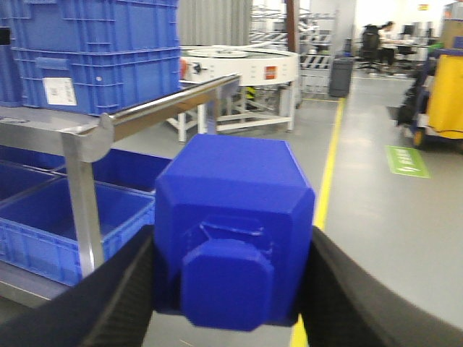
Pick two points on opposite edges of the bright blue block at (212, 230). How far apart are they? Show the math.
True size: about 4.5 cm
Edge pixels: (156, 226), (309, 239)
Size in the image = sqrt((309 - 156)^2 + (239 - 226)^2) = 154 px
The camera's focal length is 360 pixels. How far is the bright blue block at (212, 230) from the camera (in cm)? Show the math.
Depth = focal length * true size / size in the image = 360 * 4.5 / 154 = 10.5 cm
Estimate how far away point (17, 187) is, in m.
1.453
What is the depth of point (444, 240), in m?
2.083
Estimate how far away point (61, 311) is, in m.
0.071
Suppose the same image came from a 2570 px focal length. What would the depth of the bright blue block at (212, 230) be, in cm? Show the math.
Depth = focal length * true size / size in the image = 2570 * 4.5 / 154 = 75.1 cm
